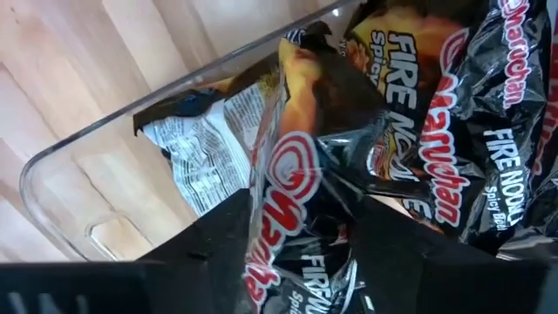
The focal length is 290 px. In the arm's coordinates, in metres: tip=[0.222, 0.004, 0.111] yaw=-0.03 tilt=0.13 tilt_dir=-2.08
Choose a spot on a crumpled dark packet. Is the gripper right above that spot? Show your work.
Crumpled dark packet: pixel (296, 209)
Going straight down, the gripper lands at: (304, 204)
Gap right in the picture ≈ -0.003 m
Gap up in the picture ≈ 0.010 m
Picture right, in the arm's axes = (cos(yaw), sin(yaw)) = (cos(-0.03), sin(-0.03)) = (1.000, -0.030)
Picture up, in the arm's axes = (-sin(yaw), cos(yaw)) = (0.030, 1.000)
Move = gap right · picture right + gap up · picture up = -0.003 · (1.000, -0.030) + 0.010 · (0.030, 1.000) = (-0.003, 0.010) m
New position = tip + move = (0.222, 0.004) + (-0.003, 0.010) = (0.219, 0.014) m
Distance to move = √((-0.003)² + 0.010²) = 0.010 m
Lined up (within 0.02 m)? 0.010 < 0.02, so yes
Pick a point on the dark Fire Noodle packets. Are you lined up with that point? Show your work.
Dark Fire Noodle packets: pixel (436, 149)
Going straight down, the gripper lands at: (304, 204)
Gap right in the picture ≈ 0.057 m
Gap up in the picture ≈ 0.012 m
Picture right, in the arm's axes = (cos(yaw), sin(yaw)) = (cos(-0.03), sin(-0.03)) = (1.000, -0.030)
Picture up, in the arm's axes = (-sin(yaw), cos(yaw)) = (0.030, 1.000)
Move = gap right · picture right + gap up · picture up = 0.057 · (1.000, -0.030) + 0.012 · (0.030, 1.000) = (0.057, 0.010) m
New position = tip + move = (0.222, 0.004) + (0.057, 0.010) = (0.279, 0.014) m
Distance to move = √(0.057² + 0.010²) = 0.058 m
Lined up (within 0.02 m)? 0.058 ≥ 0.02, so no
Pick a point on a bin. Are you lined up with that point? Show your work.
Bin: pixel (52, 209)
Going straight down, the gripper lands at: (304, 204)
Gap right in the picture ≈ -0.228 m
Gap up in the picture ≈ -0.102 m
Picture right, in the arm's axes = (cos(yaw), sin(yaw)) = (cos(-0.03), sin(-0.03)) = (1.000, -0.030)
Picture up, in the arm's axes = (-sin(yaw), cos(yaw)) = (0.030, 1.000)
Move = gap right · picture right + gap up · picture up = -0.228 · (1.000, -0.030) + (-0.102) · (0.030, 1.000) = (-0.231, -0.095) m
New position = tip + move = (0.222, 0.004) + (-0.231, -0.095) = (-0.009, -0.091) m
Distance to move = √((-0.231)² + (-0.095)²) = 0.250 m
Lined up (within 0.02 m)? 0.250 ≥ 0.02, so no
